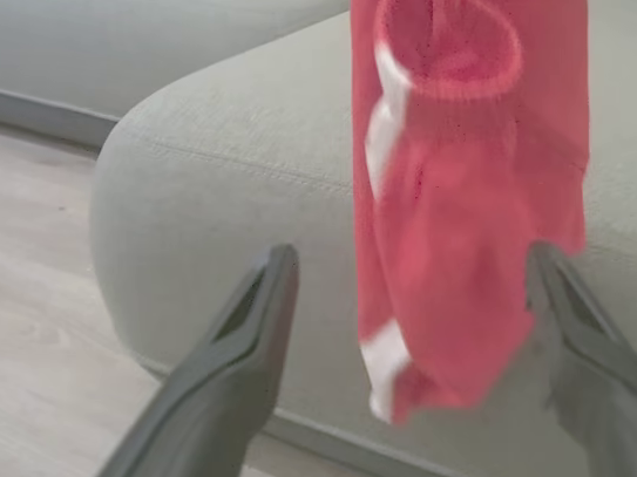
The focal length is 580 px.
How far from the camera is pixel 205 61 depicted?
0.941 m

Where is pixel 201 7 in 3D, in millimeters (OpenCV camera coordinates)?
(-185, -366, 922)

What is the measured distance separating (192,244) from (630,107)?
382 millimetres

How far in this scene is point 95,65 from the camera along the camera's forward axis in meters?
1.056

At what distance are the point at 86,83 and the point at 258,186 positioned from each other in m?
0.776

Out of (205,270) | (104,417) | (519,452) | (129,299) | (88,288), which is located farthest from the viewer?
(88,288)

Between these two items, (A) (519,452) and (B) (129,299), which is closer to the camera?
(A) (519,452)

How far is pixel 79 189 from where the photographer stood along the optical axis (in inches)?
43.53

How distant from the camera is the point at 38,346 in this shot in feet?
2.567

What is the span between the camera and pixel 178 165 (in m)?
0.480

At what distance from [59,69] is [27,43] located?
3.14 inches

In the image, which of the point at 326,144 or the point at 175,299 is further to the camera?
the point at 175,299

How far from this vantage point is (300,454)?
632 mm

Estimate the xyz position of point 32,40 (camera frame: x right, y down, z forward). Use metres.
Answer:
(-0.513, -0.362, 1.107)

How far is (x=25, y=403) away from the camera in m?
0.709

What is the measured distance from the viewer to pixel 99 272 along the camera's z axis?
0.575m

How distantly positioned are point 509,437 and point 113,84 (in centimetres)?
90.9

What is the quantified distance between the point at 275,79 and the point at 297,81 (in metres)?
0.022

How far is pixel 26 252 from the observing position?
3.113 feet

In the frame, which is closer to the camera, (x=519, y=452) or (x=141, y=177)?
(x=519, y=452)

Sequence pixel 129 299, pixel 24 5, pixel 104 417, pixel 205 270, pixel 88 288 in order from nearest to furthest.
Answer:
pixel 205 270
pixel 129 299
pixel 104 417
pixel 88 288
pixel 24 5

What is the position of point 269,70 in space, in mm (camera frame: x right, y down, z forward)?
(-47, -158, 544)

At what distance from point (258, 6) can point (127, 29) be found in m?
0.237
